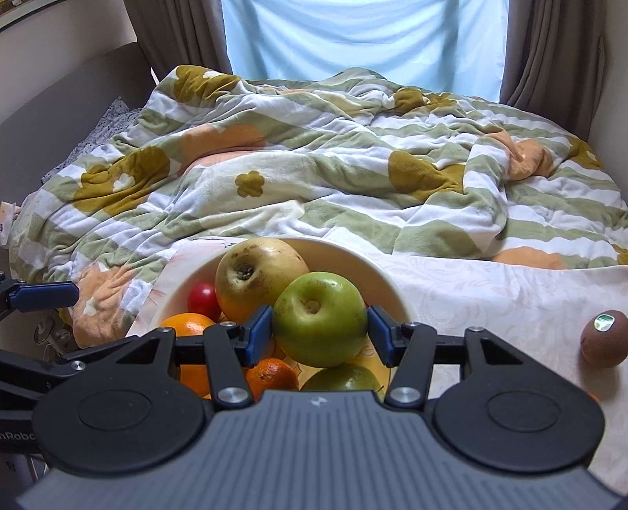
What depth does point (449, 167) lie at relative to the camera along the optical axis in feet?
2.11

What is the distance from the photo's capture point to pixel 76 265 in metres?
0.54

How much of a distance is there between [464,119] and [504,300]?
732 mm

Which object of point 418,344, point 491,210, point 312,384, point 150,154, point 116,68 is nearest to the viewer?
point 418,344

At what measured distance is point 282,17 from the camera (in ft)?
3.44

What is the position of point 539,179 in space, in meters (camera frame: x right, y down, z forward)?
(0.586, -0.163, 0.595)

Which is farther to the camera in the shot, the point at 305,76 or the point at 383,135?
the point at 305,76

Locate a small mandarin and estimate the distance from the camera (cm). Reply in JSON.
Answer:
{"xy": [271, 375], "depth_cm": 16.3}

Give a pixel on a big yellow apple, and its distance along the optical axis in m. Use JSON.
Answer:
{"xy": [255, 275], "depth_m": 0.180}

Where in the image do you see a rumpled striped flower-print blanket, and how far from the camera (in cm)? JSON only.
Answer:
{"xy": [334, 157], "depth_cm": 62.6}

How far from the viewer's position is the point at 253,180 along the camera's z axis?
1.996ft

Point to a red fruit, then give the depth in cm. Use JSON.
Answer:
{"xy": [203, 300], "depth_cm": 20.8}

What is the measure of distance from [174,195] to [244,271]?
606 millimetres

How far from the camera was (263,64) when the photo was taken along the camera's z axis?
1249mm

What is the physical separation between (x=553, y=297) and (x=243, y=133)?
0.74 metres

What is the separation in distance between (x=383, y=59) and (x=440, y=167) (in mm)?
805

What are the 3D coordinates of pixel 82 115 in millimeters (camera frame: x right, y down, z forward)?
(-961, -512, 818)

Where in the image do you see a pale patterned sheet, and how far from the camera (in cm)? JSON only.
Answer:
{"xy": [491, 294], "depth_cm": 21.9}

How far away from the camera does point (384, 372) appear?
16.4 centimetres

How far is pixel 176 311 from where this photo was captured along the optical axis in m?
0.21

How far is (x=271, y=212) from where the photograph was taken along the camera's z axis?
584 millimetres

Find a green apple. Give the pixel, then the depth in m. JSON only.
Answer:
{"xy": [320, 318], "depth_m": 0.123}

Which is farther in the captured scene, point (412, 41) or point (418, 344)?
point (412, 41)
